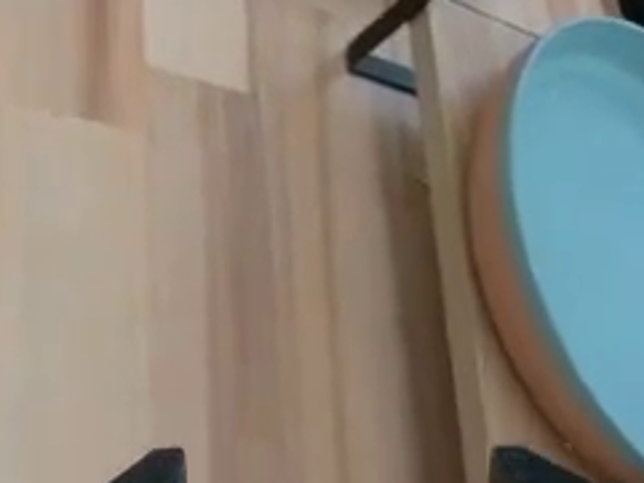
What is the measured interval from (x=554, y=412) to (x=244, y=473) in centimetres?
9.7

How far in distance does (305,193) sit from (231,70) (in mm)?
51

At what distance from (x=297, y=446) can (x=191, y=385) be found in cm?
4.2

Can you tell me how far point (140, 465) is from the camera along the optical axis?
97 millimetres

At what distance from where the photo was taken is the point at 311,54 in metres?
0.34

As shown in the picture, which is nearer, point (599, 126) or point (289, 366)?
point (289, 366)

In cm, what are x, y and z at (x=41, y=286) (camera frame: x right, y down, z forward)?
(-8.0, 1.3, 24.1)

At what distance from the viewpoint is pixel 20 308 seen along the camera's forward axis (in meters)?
0.23

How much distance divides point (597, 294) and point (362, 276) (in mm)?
81

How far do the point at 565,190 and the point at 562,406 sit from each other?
80 millimetres

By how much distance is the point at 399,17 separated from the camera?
13.13 inches

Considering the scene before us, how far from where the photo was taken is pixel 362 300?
31.3 cm

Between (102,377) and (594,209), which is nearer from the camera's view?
(102,377)

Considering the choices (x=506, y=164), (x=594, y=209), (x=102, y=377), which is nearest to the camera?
(x=102, y=377)

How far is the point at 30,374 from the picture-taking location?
0.23 metres

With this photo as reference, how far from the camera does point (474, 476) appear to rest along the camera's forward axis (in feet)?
0.86

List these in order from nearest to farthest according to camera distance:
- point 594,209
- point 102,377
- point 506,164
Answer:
point 102,377 → point 506,164 → point 594,209

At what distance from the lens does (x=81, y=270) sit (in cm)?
25.1

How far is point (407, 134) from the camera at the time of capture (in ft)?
1.18

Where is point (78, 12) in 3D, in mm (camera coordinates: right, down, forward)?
(-79, -74, 285)

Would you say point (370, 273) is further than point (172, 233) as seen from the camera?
Yes

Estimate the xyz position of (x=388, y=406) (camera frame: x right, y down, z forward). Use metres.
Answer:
(0.023, 0.059, 0.302)

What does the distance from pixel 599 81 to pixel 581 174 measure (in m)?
0.04
